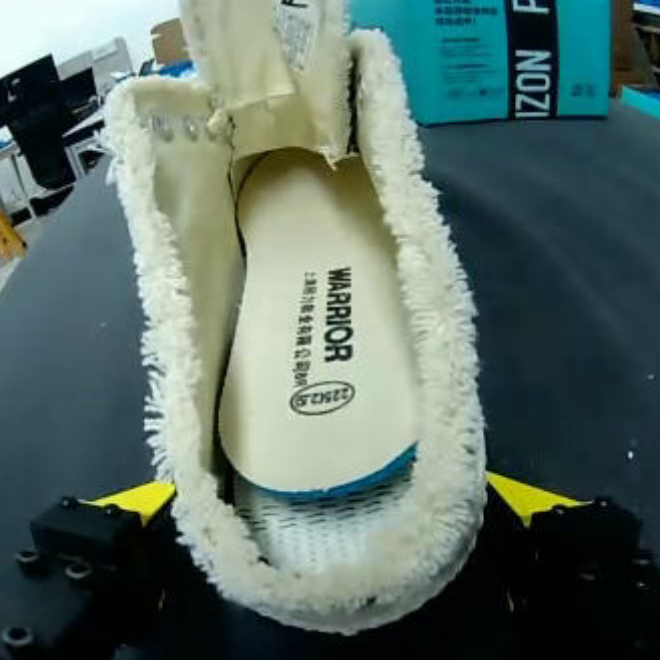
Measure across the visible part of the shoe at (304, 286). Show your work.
Actual size: about 6.7 cm
Endpoints: (143, 308), (457, 266)
Apparent size = sqrt((457 - 143)^2 + (308 - 266)^2) = 317 px
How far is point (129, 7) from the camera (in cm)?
220.9
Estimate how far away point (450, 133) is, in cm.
32.4
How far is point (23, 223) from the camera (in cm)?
288.7
